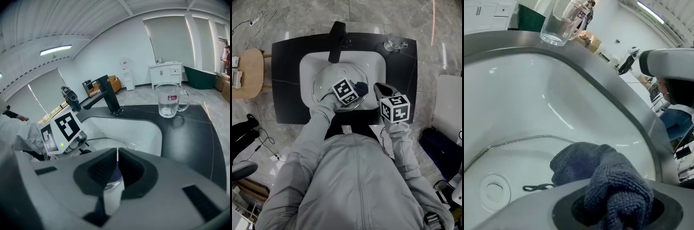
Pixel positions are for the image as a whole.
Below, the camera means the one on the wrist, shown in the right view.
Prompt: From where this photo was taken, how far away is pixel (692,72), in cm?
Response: About 4.4 centimetres

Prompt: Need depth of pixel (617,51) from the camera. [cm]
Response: About 399.7 centimetres

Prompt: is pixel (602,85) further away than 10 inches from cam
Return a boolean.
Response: False

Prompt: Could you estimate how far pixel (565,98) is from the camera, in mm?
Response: About 218 millimetres

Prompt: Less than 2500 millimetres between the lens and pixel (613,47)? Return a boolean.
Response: False

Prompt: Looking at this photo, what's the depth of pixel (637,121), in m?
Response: About 0.181 metres

